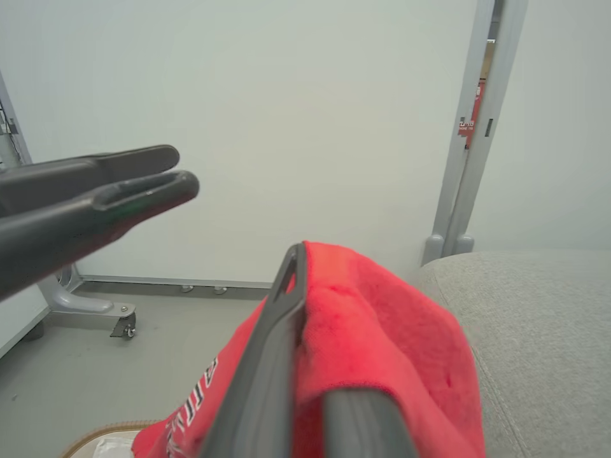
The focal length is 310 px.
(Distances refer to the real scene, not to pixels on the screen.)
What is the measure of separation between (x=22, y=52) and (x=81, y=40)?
141 mm

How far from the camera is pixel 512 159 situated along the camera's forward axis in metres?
0.66

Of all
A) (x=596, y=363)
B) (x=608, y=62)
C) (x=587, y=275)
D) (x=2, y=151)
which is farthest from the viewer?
(x=2, y=151)

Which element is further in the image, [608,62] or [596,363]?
[608,62]

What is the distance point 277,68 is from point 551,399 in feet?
2.04

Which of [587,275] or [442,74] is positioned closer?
[587,275]

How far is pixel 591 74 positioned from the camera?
0.57 m

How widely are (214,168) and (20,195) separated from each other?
59.2 centimetres

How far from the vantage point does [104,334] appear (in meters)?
0.78

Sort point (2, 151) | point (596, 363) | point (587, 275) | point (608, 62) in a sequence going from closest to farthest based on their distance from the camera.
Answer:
point (596, 363)
point (587, 275)
point (608, 62)
point (2, 151)

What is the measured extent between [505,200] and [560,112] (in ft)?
0.65

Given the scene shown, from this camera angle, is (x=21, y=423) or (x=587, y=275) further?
(x=21, y=423)

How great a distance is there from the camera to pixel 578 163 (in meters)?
0.65

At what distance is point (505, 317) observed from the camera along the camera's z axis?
347 millimetres

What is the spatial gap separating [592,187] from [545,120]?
0.647 ft

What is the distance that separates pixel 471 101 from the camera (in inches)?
24.24

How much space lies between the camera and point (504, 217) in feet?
2.35

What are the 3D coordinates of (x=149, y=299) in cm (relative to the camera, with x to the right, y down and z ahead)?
(-45.6, 20.6, 89.5)

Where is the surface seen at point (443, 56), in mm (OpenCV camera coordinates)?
(255, -319, 580)

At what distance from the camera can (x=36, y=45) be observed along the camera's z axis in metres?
0.59

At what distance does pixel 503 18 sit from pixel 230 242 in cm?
71.7

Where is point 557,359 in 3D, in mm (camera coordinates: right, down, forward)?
(233, 121, 288)

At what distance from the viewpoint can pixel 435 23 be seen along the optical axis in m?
0.56
